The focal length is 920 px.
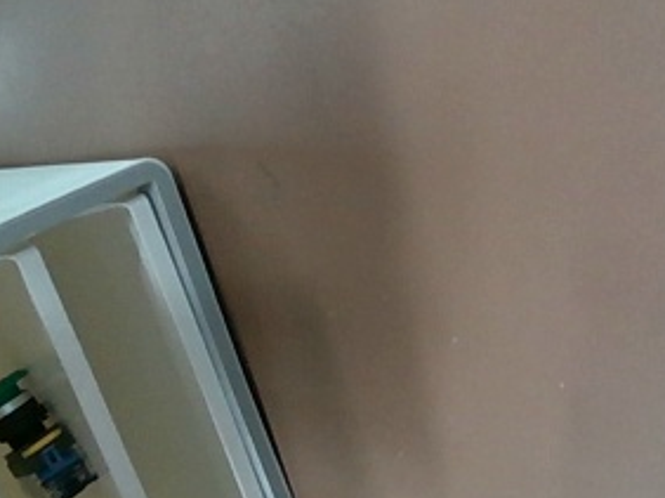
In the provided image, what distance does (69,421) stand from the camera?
0.54m

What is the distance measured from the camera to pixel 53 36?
55.3 centimetres

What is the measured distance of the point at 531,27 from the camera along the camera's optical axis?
0.31 metres

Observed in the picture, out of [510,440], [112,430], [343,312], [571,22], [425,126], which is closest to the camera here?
[571,22]

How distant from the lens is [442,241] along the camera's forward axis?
390 millimetres

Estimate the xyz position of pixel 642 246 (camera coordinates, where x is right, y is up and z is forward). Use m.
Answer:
(0.111, 0.001, 0.316)

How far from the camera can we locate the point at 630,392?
34.8 cm

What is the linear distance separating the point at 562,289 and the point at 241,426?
26.4 centimetres

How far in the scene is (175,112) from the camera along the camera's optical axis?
49.4 centimetres

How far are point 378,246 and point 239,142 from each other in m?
0.10

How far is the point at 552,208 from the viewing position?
33.9 cm

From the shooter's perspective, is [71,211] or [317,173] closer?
[317,173]

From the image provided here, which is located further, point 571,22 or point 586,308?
point 586,308

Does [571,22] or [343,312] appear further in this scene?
[343,312]

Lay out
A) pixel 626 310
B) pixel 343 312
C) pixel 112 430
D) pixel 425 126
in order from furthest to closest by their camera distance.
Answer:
pixel 112 430, pixel 343 312, pixel 425 126, pixel 626 310

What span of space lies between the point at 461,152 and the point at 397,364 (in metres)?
0.13

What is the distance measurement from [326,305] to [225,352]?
0.10m

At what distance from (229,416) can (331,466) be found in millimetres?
68

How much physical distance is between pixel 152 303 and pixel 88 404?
77 millimetres

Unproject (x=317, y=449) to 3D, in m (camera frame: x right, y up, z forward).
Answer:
(-0.007, -0.116, 0.536)

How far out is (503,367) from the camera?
394 mm

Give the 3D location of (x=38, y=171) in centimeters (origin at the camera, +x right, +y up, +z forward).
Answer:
(-17.4, 4.7, 57.6)

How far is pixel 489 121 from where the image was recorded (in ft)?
1.13
